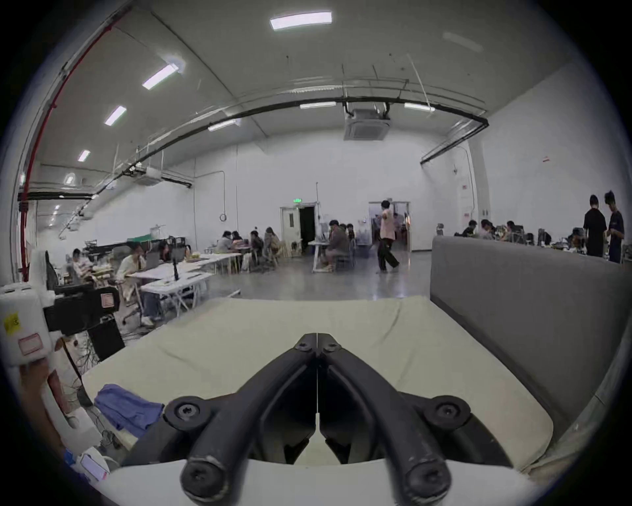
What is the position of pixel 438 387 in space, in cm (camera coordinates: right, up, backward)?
(45.6, -49.9, -47.8)

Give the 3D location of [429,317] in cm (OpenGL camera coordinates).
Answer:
(73.8, -41.3, -102.5)

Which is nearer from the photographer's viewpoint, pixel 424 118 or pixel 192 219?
pixel 424 118

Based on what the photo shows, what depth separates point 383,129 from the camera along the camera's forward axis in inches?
133.39

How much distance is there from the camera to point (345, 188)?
22.636 ft

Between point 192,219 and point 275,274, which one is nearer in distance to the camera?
point 275,274

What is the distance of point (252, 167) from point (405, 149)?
6.431 metres

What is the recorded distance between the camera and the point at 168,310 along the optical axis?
2261mm

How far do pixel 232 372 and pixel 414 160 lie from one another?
839.3 centimetres

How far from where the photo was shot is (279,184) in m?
7.157

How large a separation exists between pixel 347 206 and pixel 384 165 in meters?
2.286

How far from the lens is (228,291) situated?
343.6cm

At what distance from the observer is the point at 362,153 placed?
6.612 m

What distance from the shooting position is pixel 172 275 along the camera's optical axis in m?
1.473

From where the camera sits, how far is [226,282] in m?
4.118

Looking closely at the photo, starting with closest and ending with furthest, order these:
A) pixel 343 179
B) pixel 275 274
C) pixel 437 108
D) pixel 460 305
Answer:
1. pixel 460 305
2. pixel 437 108
3. pixel 275 274
4. pixel 343 179

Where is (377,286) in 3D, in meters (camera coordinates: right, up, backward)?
(1.177, -0.642, -3.443)

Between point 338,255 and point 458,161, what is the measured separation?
6.874 meters

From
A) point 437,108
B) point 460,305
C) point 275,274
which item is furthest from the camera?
point 275,274

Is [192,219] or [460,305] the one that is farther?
[192,219]

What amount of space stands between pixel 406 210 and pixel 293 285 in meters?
5.639

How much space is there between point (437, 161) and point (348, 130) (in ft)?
17.441

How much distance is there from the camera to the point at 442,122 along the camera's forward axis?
4.916 metres
